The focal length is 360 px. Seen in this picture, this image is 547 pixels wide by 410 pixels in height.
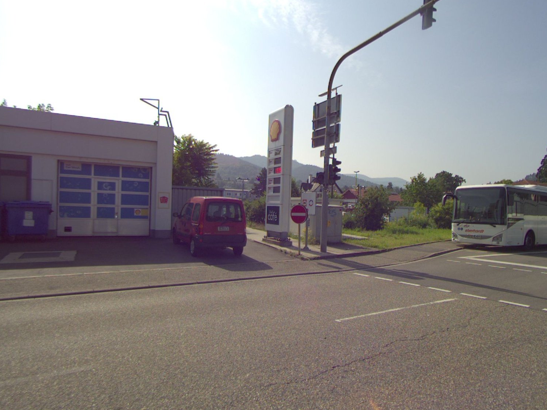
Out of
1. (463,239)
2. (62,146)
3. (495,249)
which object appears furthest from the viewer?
(463,239)

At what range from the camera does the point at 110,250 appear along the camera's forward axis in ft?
36.5

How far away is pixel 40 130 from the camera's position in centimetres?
1300

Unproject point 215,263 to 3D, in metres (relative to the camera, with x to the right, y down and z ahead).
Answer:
(-1.60, 1.55, 9.88)

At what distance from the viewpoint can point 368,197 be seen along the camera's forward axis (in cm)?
2392

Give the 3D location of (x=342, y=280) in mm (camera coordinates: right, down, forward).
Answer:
(1539, 1626, 8046)

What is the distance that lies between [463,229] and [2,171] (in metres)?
19.2

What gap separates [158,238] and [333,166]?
287 inches

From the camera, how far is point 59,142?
13.3m

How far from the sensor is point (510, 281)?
325 inches

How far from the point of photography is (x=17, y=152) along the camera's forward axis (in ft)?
42.0

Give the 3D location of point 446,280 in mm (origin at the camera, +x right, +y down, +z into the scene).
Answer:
(3959, 1673, 8190)

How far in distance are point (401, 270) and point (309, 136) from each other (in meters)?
6.03

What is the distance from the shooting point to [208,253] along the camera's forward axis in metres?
11.2

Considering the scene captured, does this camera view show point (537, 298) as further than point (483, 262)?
No

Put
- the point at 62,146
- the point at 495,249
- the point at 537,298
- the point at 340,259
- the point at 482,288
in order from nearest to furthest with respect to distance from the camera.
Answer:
1. the point at 537,298
2. the point at 482,288
3. the point at 340,259
4. the point at 62,146
5. the point at 495,249

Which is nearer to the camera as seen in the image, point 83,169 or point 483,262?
point 483,262

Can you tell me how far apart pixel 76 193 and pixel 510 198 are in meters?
18.1

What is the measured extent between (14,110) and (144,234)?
20.0 ft

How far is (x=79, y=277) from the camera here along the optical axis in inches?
304

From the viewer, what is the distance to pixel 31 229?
12.0m

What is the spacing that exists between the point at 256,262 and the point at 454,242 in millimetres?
11979
